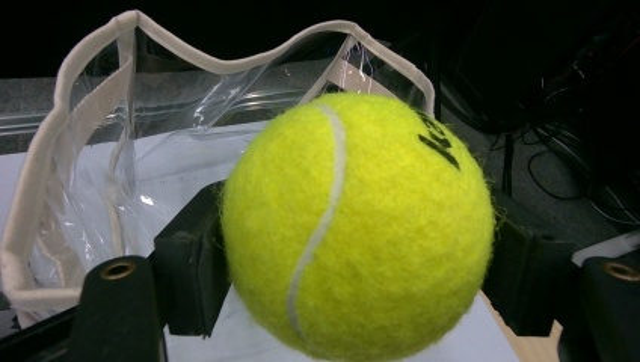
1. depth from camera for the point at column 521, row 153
1467 mm
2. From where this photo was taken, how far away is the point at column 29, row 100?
1121 mm
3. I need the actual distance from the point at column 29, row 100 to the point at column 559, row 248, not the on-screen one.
1513 mm
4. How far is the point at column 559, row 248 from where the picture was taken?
66 mm
